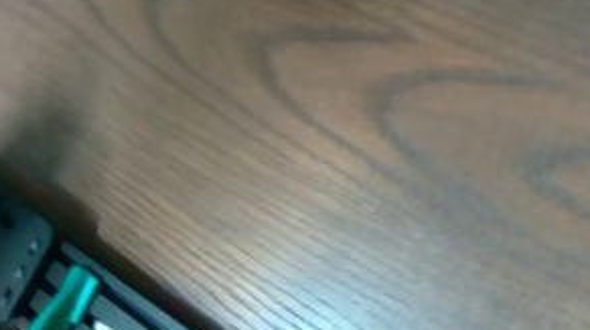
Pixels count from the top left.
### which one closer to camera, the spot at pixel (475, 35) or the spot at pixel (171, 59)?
spot at pixel (475, 35)

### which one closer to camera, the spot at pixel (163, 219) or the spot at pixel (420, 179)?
spot at pixel (420, 179)

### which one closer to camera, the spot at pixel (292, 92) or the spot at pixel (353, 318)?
spot at pixel (353, 318)

